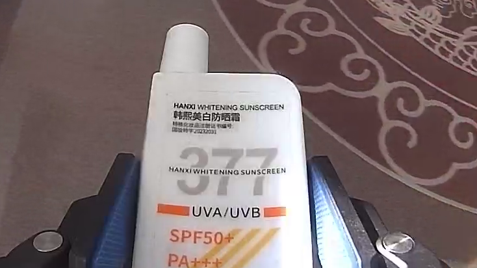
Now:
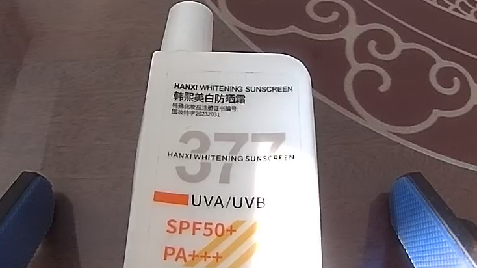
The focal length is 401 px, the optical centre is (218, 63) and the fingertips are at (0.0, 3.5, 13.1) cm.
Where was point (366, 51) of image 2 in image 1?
[396, 109]
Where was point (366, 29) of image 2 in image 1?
[394, 87]
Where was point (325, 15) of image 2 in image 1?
[358, 73]
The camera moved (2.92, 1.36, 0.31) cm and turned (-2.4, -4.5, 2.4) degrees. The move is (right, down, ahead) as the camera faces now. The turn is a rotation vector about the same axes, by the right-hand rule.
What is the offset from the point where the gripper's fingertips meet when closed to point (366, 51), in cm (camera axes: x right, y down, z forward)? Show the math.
In image 1: (396, 109)
Lens distortion: too large to triangulate
Depth ≈ 14.4 cm
Right of the camera ≈ 5.6 cm
Down from the camera ≈ -0.4 cm
From the fingertips = (right, down, depth) - fingertips = (5.6, -0.4, 14.4) - (0.0, 3.5, 13.1) = (5.6, -3.9, 1.3) cm
Between the fingers? no
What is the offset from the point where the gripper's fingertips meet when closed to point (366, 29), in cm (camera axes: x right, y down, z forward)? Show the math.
In image 1: (394, 87)
Lens distortion: too large to triangulate
Depth ≈ 15.1 cm
Right of the camera ≈ 5.9 cm
Down from the camera ≈ -1.3 cm
From the fingertips = (right, down, depth) - fingertips = (5.9, -1.3, 15.1) - (0.0, 3.5, 13.1) = (5.9, -4.8, 2.0) cm
Between the fingers? no
